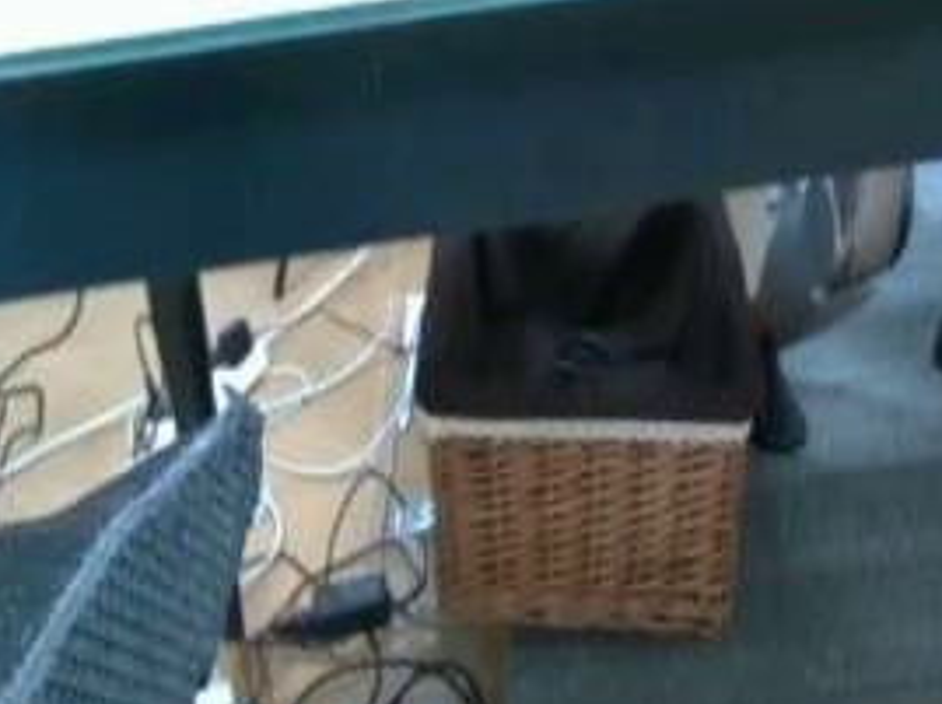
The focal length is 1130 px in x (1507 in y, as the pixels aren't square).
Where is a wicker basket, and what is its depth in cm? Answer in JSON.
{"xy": [572, 523], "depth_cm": 108.3}
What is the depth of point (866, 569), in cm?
119.9
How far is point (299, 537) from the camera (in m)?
1.52
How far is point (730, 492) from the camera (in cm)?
107.8
